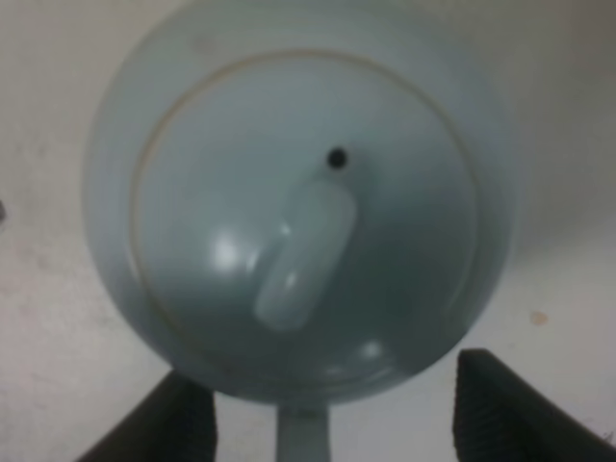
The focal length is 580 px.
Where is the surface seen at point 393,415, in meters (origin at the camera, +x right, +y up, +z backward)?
(0.026, -0.058, -0.185)

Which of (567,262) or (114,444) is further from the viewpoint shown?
(567,262)

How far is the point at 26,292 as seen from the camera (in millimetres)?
168

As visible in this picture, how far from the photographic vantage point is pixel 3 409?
178mm

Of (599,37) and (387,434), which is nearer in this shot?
(599,37)

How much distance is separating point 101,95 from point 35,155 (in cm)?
2.4

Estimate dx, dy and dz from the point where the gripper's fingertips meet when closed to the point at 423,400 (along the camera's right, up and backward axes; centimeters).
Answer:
(3.3, -2.3, -6.4)

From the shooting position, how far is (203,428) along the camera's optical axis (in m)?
0.10

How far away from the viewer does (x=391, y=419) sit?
0.19 meters

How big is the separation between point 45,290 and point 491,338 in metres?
0.13

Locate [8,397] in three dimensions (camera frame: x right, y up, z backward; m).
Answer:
(-0.090, -0.050, -0.177)

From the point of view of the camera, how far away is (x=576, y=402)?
0.19 meters

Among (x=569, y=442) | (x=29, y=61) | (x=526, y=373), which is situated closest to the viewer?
(x=569, y=442)

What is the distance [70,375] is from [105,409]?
0.049ft

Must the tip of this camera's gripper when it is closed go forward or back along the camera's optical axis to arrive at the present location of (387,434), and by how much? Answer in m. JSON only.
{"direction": "forward", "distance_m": 0.067}

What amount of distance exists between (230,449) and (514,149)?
12.4 cm

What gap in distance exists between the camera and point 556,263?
17.4cm

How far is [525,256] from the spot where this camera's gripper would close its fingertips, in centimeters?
8.3

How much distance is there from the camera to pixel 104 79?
0.500 feet

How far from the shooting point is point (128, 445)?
85mm

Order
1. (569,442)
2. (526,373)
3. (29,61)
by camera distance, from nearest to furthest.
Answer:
(569,442) → (29,61) → (526,373)

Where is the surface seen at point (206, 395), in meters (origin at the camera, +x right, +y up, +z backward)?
(-0.018, -0.029, -0.105)

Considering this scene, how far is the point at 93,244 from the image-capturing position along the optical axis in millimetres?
158

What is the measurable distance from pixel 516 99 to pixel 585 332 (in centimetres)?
7.5

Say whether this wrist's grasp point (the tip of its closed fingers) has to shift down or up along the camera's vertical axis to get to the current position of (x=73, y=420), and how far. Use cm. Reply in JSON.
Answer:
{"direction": "down", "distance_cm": 2.7}

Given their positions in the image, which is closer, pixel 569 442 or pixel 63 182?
pixel 569 442

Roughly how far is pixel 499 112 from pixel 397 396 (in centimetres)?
9.0
